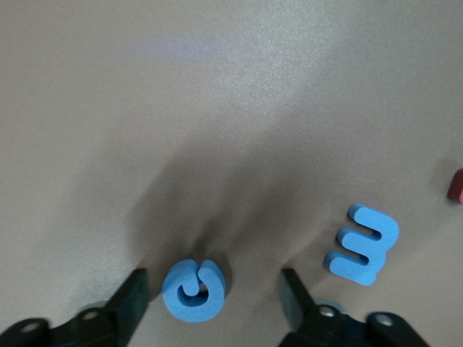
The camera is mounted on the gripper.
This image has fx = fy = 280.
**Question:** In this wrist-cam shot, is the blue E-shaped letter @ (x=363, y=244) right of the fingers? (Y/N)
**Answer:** Y

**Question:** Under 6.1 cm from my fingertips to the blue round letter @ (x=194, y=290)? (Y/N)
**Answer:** Y

